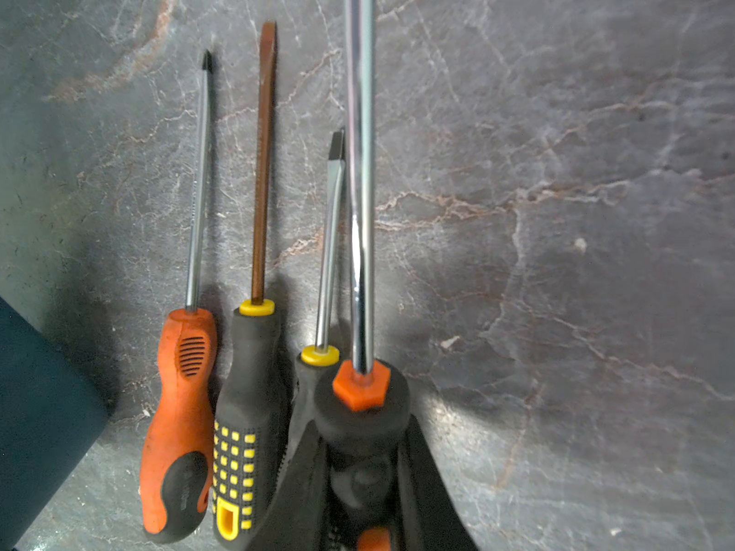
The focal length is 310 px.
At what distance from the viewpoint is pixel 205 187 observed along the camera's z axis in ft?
0.414

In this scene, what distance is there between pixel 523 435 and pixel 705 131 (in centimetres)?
9.2

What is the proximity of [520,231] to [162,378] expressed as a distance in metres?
0.149

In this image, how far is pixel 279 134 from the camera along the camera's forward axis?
11.5 cm

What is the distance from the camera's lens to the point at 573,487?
10.2 cm

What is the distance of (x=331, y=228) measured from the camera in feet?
0.364

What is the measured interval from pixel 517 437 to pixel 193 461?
0.132m

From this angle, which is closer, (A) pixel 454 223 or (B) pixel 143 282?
(A) pixel 454 223

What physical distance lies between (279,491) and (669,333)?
0.344 ft

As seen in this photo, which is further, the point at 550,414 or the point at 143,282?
the point at 143,282

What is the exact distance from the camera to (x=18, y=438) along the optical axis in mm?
129

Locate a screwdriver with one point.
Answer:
(359,238)

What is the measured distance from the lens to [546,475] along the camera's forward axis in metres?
0.104

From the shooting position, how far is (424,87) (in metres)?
0.096

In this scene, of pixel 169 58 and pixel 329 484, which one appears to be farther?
pixel 169 58

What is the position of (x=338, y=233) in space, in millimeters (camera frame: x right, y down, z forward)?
(-11, -15, 113)

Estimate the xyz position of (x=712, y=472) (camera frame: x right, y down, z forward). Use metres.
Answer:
(0.095, 0.050, 0.089)

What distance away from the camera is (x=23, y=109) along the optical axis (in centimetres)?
16.7
